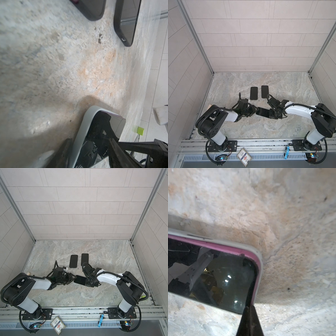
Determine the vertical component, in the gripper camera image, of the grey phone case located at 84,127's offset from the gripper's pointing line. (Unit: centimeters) Up by 0.9 cm.
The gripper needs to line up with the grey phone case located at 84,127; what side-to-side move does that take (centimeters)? Left by 0.6 cm.
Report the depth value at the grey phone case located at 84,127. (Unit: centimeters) Approximately 9.9 cm.
